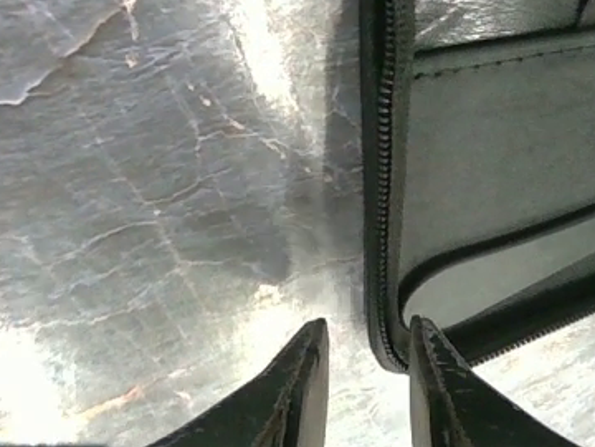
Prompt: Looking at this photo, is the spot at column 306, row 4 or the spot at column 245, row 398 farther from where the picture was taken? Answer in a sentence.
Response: The farther one is the spot at column 306, row 4.

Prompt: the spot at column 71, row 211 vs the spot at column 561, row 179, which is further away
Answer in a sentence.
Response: That's the spot at column 561, row 179.

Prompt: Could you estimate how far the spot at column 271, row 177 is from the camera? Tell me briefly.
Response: 13.8 cm, roughly.

